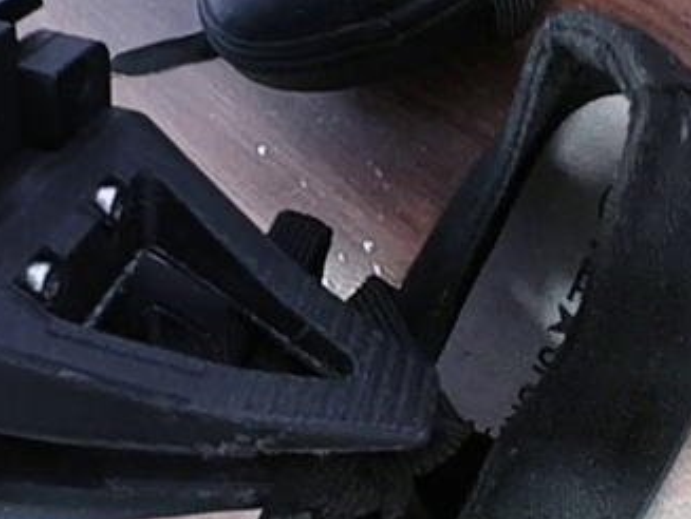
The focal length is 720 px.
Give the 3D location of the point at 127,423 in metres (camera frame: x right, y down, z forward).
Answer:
(-0.031, 0.024, 0.098)

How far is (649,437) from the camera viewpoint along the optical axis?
0.12m

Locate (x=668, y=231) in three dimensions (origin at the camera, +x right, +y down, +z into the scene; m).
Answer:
(0.051, -0.003, 0.106)

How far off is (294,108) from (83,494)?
15.1 centimetres

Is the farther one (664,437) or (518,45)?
(518,45)

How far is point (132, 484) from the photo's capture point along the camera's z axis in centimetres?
11.0

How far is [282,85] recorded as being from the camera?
0.20m

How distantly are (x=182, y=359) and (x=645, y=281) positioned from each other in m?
0.07

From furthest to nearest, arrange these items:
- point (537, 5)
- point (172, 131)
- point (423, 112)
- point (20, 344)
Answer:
point (172, 131)
point (423, 112)
point (537, 5)
point (20, 344)

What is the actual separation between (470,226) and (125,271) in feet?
0.20

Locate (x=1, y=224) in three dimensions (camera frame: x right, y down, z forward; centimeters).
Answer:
(-5.3, -0.4, 10.2)

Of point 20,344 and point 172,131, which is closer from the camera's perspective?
point 20,344

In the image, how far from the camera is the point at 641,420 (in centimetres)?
12.2

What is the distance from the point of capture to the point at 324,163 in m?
0.22

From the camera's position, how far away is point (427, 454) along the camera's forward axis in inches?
4.69

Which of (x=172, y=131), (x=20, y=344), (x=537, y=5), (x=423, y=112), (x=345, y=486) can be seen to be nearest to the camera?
(x=20, y=344)

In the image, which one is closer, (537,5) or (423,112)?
(537,5)

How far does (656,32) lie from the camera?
160mm

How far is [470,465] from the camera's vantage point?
137 mm

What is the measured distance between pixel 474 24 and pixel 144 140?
0.09m

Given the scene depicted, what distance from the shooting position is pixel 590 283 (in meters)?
0.11

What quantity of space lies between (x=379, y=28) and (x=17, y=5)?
88 mm

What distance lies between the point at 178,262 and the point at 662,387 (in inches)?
3.60
